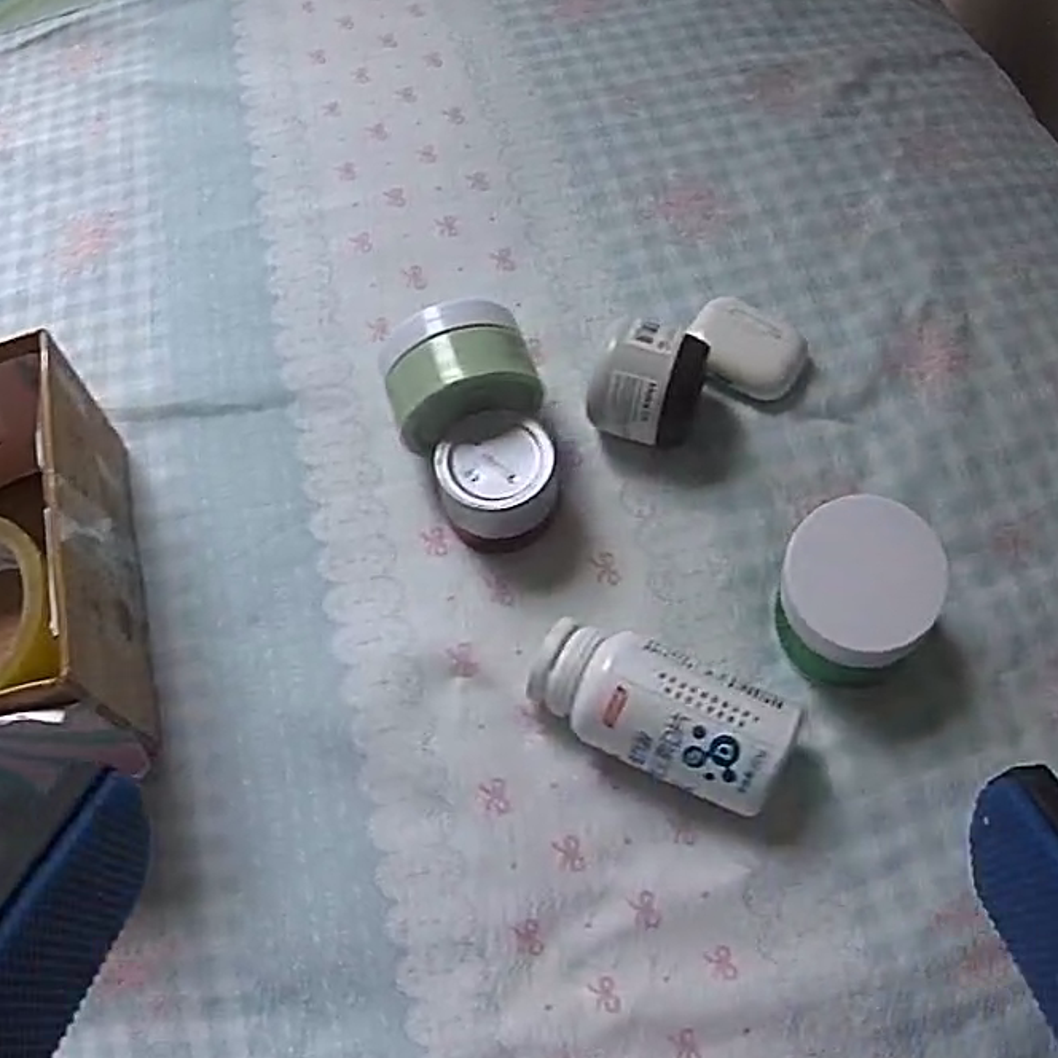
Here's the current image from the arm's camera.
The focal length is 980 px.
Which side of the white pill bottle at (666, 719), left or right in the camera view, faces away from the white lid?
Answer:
left
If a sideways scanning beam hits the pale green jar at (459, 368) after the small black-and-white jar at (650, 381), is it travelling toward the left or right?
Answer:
left
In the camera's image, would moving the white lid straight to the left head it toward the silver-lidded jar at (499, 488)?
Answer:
yes
